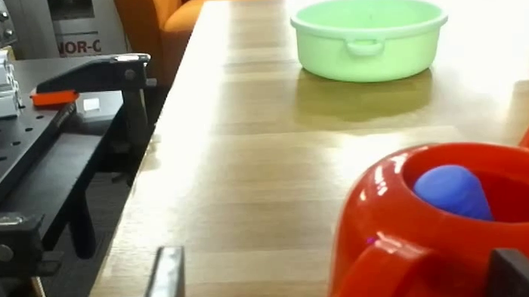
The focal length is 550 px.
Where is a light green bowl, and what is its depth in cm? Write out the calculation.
Position in the image: (366, 35)
Edge pixels: (297, 39), (437, 39)
Apparent size = 437 - 297 = 140 px
Real size: about 13.3 cm
Depth = focal length * real size / apparent size = 550 * 13.3 / 140 = 52.2 cm
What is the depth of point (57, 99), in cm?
47.5
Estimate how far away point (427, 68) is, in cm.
55.3
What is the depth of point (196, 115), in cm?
49.3
